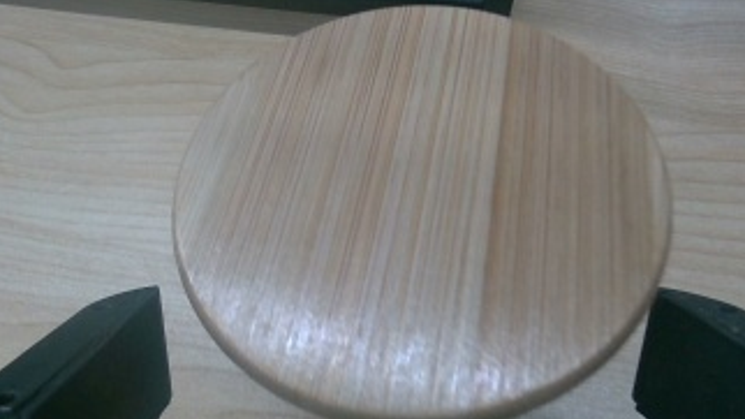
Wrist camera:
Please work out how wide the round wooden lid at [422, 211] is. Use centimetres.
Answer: around 6.5cm
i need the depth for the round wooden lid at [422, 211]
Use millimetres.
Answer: around 65mm
